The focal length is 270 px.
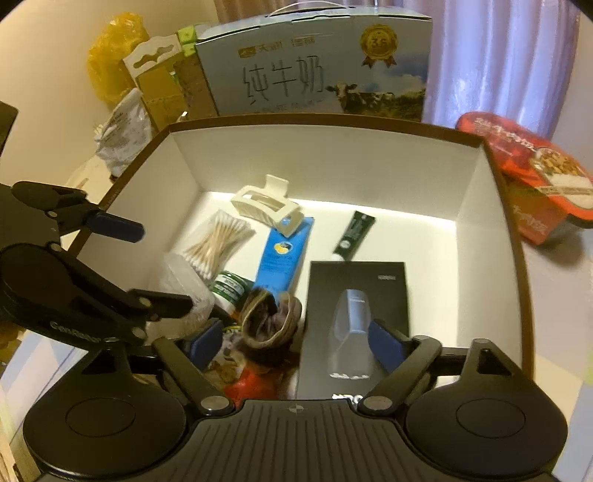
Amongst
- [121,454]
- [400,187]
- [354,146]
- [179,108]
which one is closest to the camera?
[121,454]

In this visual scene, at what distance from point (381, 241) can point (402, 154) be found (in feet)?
0.31

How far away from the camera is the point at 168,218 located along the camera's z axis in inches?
12.55

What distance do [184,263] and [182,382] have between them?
0.728ft

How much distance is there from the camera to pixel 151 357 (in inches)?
3.17

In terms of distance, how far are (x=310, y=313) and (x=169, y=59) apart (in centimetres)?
132.9

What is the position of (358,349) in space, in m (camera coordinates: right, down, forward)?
(0.044, 0.065, 0.182)

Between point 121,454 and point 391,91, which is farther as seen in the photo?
point 391,91

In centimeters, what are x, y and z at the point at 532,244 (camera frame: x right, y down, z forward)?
(29.1, -1.3, 24.6)

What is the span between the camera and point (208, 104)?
3.166ft

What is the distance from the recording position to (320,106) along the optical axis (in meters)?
0.31

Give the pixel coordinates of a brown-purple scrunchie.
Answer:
(271,322)

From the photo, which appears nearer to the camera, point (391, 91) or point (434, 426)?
point (434, 426)

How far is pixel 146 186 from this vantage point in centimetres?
27.2

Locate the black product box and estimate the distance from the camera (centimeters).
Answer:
(355, 314), 19.7 centimeters

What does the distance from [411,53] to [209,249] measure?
0.33 m

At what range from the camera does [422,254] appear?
26.7 centimetres

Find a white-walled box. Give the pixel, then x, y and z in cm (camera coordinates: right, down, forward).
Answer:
(334, 163), at (4.0, -9.4, 27.1)

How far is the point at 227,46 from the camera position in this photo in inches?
8.96

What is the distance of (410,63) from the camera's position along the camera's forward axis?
25.8cm

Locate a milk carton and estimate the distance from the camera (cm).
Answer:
(315,73), 26.9 cm
